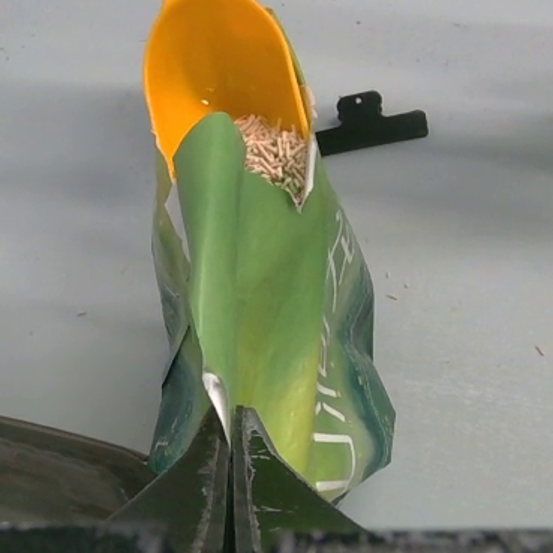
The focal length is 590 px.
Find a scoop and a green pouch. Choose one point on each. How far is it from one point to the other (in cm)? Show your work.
Scoop: pixel (219, 51), depth ≈ 24.1 cm
Green pouch: pixel (266, 285), depth ≈ 21.2 cm
Difference in the image plane ≈ 10.1 cm
Depth difference = 24.1 - 21.2 = 2.9 cm
Distance = √(difference in the image plane² + depth difference²) = √(10.1² + 2.9²) = 10.5 cm
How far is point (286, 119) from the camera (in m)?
0.242
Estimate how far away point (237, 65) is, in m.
0.243
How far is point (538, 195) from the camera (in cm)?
44.2
